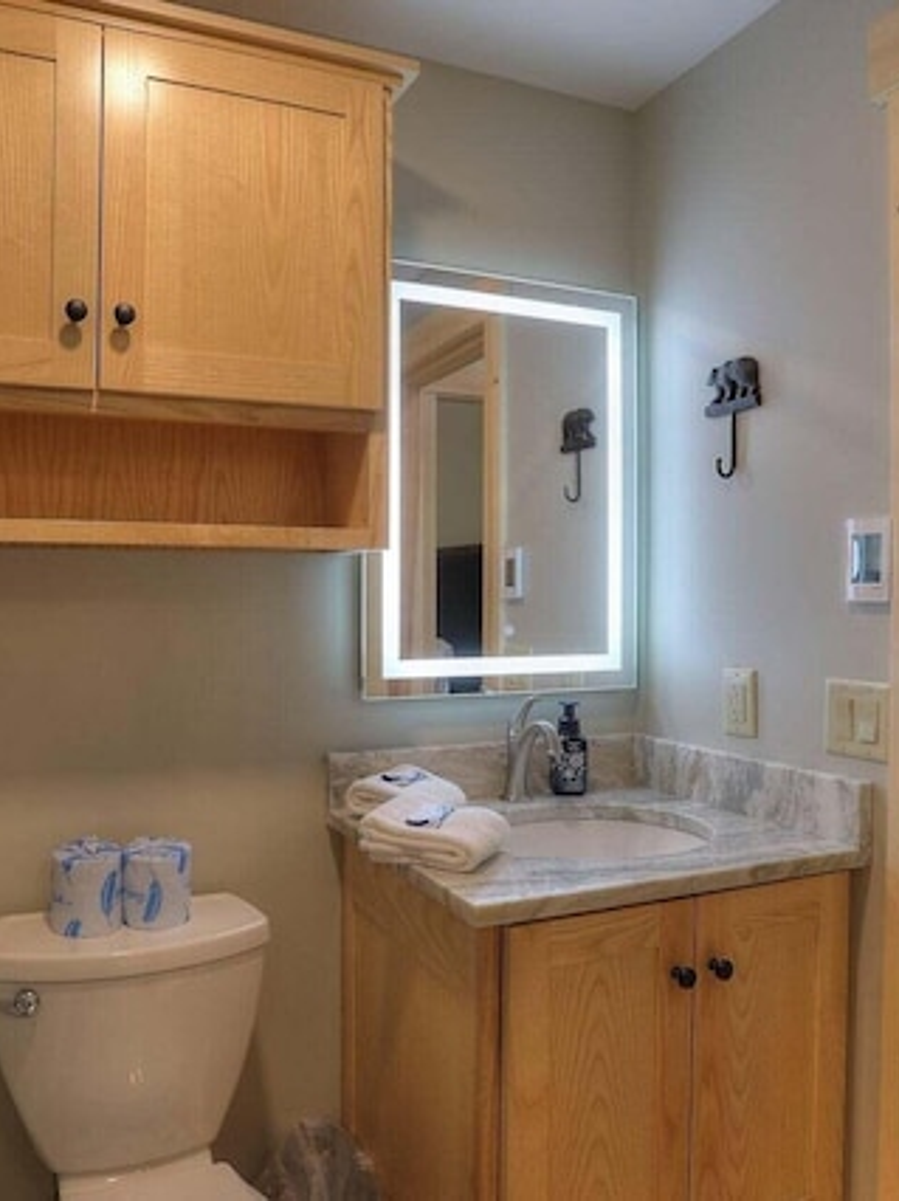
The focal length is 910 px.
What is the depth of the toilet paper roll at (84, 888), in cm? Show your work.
Edges: (84, 837), (84, 938)
Physical size ≈ 15.3 cm
Apparent size = 938 − 837 = 101 px
Distance from the camera = focal length × physical size ÷ apparent size = 910 × 15.3 ÷ 101 = 137.9 cm
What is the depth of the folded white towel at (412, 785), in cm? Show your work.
Edges: (342, 802), (461, 789)
Physical size ≈ 20.4 cm
Apparent size = √((461 − 342)² + (802 − 789)²) = 120 px
Distance from the camera = focal length × physical size ÷ apparent size = 910 × 20.4 ÷ 120 = 154.7 cm
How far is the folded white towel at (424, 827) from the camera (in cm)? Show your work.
Edges: (360, 820), (506, 842)
Physical size ≈ 21.8 cm
Apparent size = √((506 − 360)² + (842 − 820)²) = 148 px
Distance from the camera = focal length × physical size ÷ apparent size = 910 × 21.8 ÷ 148 = 134.0 cm
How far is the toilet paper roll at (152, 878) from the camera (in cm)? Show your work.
Edges: (156, 837), (156, 931)
Physical size ≈ 14.4 cm
Apparent size = 931 − 837 = 94 px
Distance from the camera = focal length × physical size ÷ apparent size = 910 × 14.4 ÷ 94 = 139.4 cm
